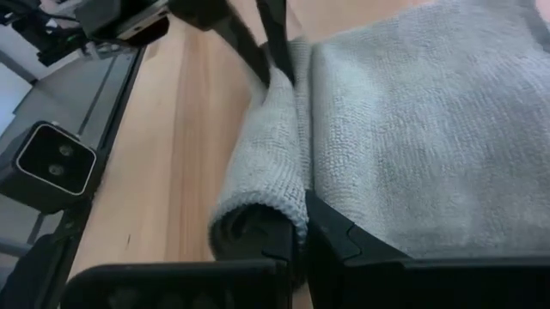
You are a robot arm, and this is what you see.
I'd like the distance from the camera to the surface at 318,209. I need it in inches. 3.4
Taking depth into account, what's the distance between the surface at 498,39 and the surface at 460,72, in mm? 23
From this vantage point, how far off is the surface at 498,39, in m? 0.126
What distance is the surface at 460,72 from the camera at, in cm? 12.6
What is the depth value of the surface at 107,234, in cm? 14.7
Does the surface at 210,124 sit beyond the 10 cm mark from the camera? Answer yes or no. Yes.
